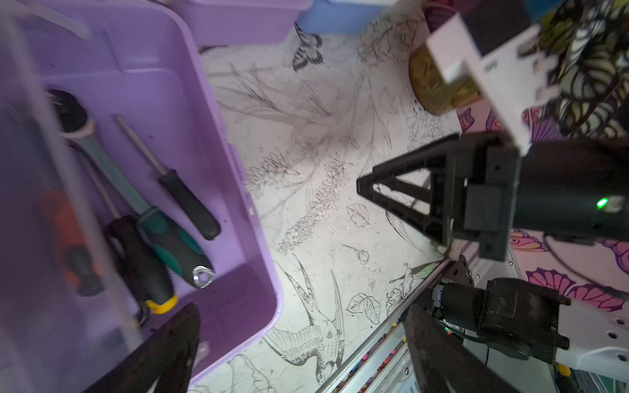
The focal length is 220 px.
Which side of the fingers is the ratchet wrench at pixel (x=163, y=234) on, and how far over in centimetres?
12.9 centimeters left
How far forward of the tool tip is the ratchet wrench at pixel (x=163, y=234), along the tool axis in centimetres?
~10.2 centimeters
